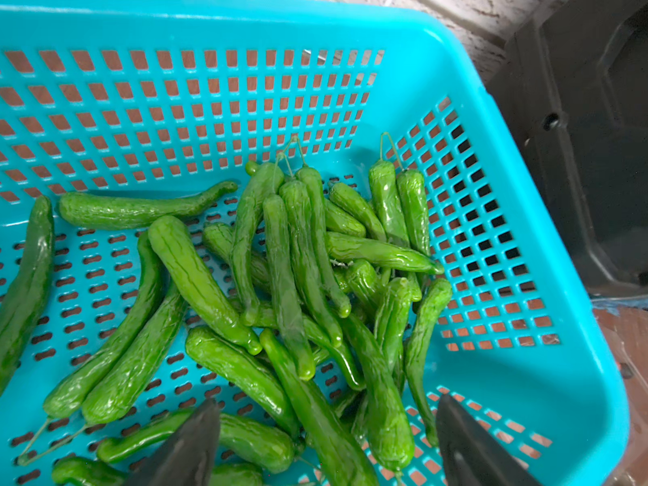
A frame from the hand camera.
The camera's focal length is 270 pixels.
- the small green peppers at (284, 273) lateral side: Left.
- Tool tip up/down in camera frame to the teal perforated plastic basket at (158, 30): Up.
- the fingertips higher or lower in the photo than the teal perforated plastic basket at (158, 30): Lower.
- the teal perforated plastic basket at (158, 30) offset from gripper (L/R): 7.5cm left.
